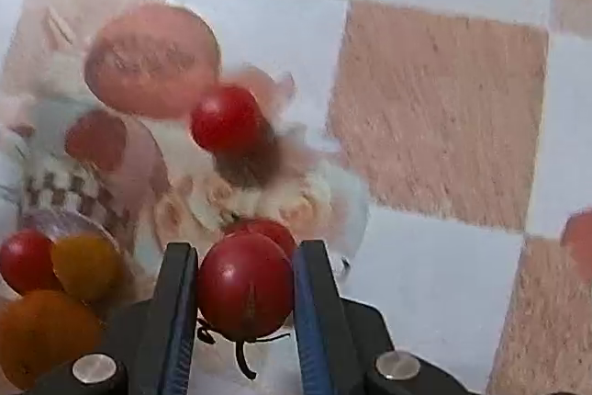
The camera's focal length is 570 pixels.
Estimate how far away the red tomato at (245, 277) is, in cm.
12.0
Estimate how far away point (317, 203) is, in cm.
16.6
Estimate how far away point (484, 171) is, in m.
0.153
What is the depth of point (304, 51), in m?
0.178
